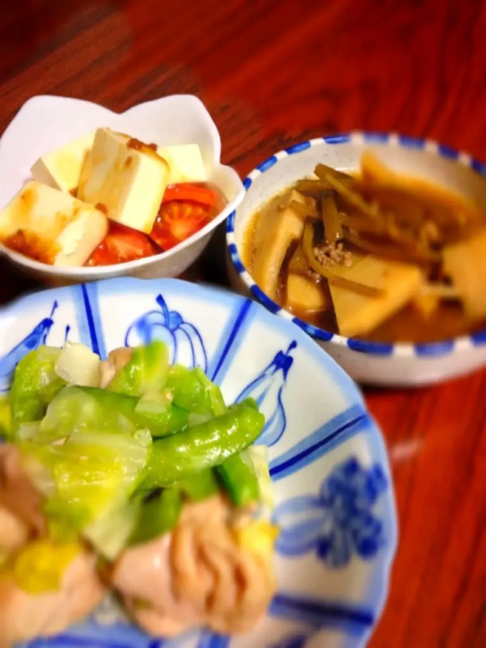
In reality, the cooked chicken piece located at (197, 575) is 4.1 cm wide.
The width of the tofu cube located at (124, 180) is 3.8 cm.
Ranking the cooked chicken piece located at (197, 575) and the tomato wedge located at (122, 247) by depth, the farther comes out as the tomato wedge.
